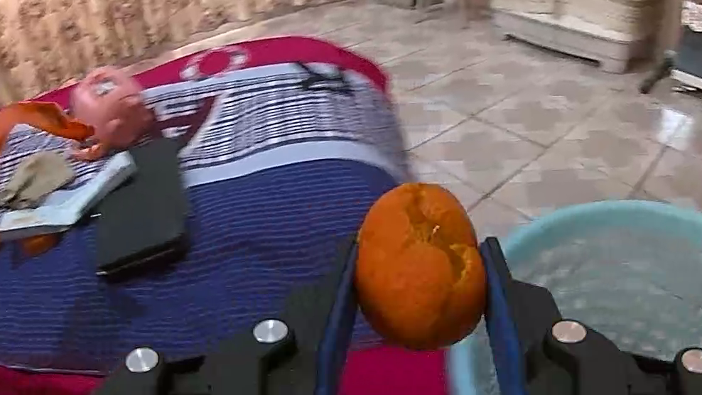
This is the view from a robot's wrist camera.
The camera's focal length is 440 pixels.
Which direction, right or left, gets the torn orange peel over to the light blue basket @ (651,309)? right
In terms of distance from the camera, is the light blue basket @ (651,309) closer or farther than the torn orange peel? farther
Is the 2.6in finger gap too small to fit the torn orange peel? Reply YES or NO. NO.
